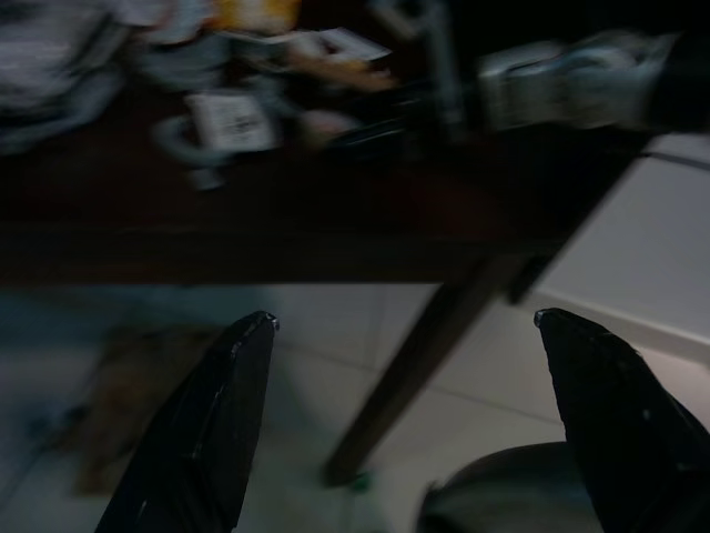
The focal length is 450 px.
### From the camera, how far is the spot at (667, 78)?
Approximately 28.1 cm

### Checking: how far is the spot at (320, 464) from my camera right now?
Approximately 88.1 cm

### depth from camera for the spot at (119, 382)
Approximately 90.5 cm

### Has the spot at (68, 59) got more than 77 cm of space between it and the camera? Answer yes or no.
No

